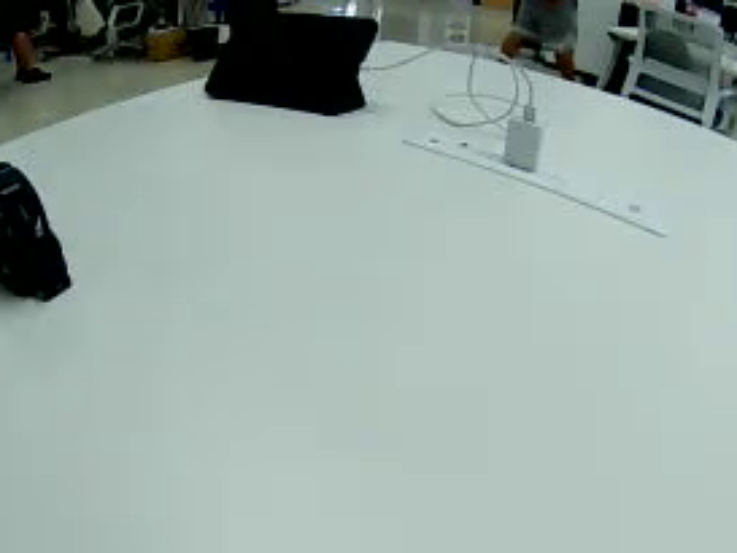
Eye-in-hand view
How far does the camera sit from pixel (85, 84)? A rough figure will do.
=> 379 cm
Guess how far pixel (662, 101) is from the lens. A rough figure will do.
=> 260 cm
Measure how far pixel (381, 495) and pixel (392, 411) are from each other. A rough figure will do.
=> 5 cm
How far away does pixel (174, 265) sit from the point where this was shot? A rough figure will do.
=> 39 cm
